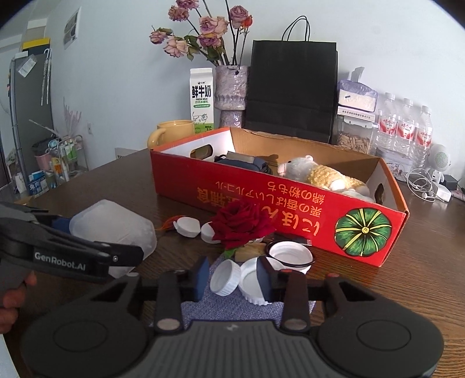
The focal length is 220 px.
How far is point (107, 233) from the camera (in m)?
0.175
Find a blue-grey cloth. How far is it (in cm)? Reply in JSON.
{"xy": [233, 307], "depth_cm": 15.6}
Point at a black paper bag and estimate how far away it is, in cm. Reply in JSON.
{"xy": [293, 76], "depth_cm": 49.4}
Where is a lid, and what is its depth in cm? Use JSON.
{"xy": [225, 280], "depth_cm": 15.6}
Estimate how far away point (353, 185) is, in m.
0.249
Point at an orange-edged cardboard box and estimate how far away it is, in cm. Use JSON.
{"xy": [343, 225], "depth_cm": 19.4}
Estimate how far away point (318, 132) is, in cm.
52.5
